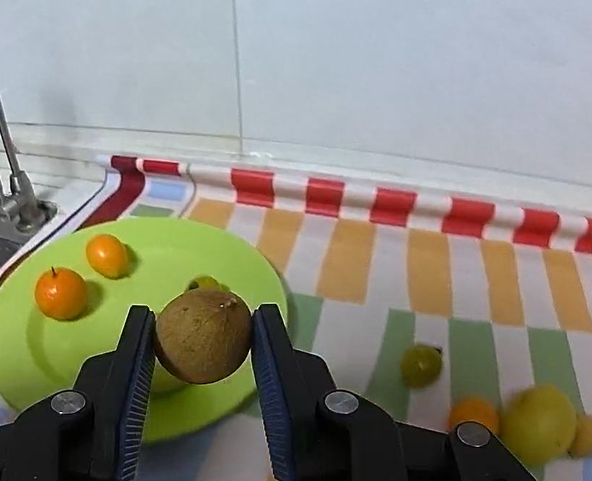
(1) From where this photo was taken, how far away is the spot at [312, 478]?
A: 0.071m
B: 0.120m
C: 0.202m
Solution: A
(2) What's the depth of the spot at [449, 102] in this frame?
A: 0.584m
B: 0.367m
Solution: B
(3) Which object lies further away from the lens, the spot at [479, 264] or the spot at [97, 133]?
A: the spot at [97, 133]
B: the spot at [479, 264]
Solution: A
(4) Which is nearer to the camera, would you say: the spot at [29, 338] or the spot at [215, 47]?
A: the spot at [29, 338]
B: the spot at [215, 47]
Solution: A
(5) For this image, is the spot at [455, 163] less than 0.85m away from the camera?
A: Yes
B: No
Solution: A
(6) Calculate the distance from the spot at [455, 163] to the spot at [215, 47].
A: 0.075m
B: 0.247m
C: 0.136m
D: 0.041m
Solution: B
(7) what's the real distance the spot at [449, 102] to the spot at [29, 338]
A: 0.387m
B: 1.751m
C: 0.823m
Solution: A
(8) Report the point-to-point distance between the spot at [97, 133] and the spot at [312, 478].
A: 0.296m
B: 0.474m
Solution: B
